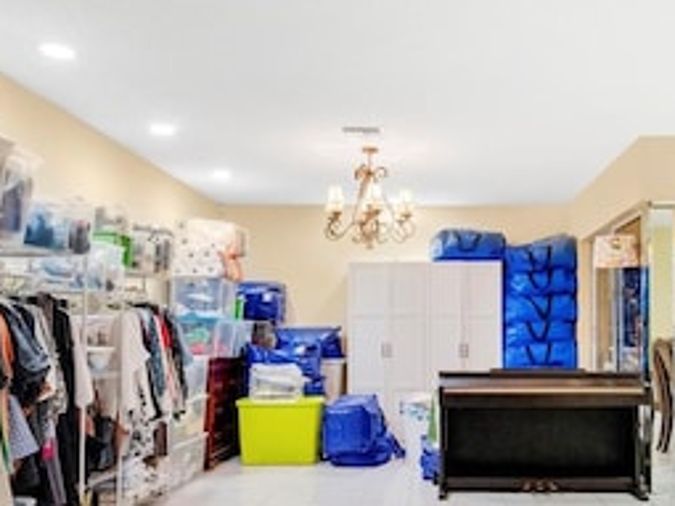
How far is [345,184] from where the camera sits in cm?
689

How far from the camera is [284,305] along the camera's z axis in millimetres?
7943

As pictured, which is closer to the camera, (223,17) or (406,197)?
(223,17)

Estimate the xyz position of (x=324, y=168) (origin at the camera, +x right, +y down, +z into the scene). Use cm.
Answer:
(-7, -72, 640)

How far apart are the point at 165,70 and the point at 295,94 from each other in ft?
2.50

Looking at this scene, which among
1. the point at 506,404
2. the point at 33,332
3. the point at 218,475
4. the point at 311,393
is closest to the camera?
the point at 33,332

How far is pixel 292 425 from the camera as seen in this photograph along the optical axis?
6.36m

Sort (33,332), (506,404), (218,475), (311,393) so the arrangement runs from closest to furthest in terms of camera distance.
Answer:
(33,332) → (506,404) → (218,475) → (311,393)

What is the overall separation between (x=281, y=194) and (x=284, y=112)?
2795 mm

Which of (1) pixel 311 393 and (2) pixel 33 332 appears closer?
(2) pixel 33 332

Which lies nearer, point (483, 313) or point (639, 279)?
point (639, 279)

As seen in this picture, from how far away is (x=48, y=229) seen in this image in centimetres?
396

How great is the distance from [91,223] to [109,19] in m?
1.19

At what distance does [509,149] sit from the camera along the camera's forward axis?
569cm

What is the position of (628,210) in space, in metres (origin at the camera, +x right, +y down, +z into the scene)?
(2.36, -0.33, 5.47)

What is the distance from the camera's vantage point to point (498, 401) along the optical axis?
15.9ft

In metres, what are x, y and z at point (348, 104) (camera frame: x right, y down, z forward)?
(0.11, -0.93, 4.70)

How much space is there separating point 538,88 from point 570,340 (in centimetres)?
385

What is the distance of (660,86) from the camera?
4.15 m

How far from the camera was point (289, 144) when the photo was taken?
5.69 m

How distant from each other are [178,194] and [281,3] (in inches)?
155

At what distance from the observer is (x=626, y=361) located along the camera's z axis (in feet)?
19.7

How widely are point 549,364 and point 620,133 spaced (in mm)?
3026
